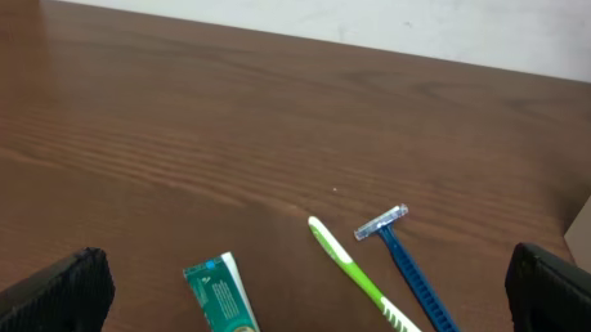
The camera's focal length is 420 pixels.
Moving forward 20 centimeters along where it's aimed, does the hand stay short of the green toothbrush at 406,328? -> No
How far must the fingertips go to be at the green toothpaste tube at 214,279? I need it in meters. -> About 0.189 meters.
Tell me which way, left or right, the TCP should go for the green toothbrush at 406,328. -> Right, no doubt.
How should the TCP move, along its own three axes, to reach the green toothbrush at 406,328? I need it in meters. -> Move the gripper 0.064 meters right, 0.147 meters down and 0.096 meters forward.
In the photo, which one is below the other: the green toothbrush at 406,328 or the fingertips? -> In the photo, the green toothbrush at 406,328 is below the fingertips.
